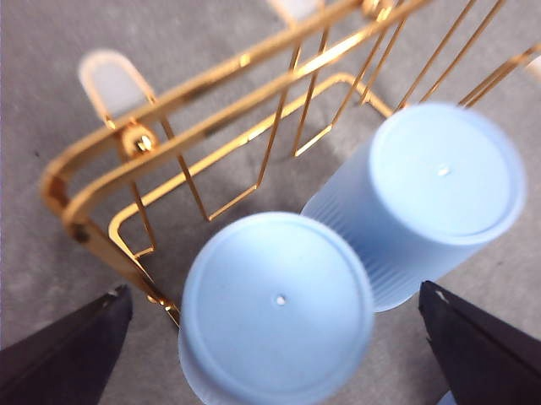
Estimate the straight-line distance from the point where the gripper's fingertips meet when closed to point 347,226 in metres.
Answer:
0.048

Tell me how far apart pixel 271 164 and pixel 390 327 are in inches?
5.73

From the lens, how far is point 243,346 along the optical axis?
0.108 meters

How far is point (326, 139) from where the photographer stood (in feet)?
1.017

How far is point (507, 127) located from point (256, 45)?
0.758 ft

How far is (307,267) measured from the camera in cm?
11.9

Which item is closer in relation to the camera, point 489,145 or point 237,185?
point 489,145

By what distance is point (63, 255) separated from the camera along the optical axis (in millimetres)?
253

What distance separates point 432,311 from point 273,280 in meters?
0.048

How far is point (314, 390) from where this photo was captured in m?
0.105

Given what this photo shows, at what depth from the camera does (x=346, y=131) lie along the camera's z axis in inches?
12.41

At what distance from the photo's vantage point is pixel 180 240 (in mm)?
266

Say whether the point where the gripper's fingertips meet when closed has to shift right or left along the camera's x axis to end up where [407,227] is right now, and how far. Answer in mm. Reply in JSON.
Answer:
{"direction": "right", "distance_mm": 43}

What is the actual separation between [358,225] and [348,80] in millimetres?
220

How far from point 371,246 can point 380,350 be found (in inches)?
5.53

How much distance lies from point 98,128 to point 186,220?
0.322 ft

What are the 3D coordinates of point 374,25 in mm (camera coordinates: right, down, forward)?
(31, -56, 121)

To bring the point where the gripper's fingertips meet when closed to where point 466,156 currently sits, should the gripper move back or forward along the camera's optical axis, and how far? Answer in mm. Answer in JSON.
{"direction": "forward", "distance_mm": 18}

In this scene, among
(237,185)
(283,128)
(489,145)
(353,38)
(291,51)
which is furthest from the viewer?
(291,51)

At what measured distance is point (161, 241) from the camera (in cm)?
26.4

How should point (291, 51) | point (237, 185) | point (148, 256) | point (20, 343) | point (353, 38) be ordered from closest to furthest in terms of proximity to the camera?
point (20, 343) → point (353, 38) → point (148, 256) → point (237, 185) → point (291, 51)

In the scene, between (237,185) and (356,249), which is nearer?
(356,249)

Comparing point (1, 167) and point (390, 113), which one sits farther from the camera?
point (390, 113)

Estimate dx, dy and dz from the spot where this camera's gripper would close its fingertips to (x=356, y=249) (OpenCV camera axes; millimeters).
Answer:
(32, -10, 35)

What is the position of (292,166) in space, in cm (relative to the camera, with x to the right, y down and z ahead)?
(1.2, -2.8, 29.7)

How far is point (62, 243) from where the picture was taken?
0.255 meters

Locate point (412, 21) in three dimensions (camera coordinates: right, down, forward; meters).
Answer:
(0.130, -0.174, 0.370)
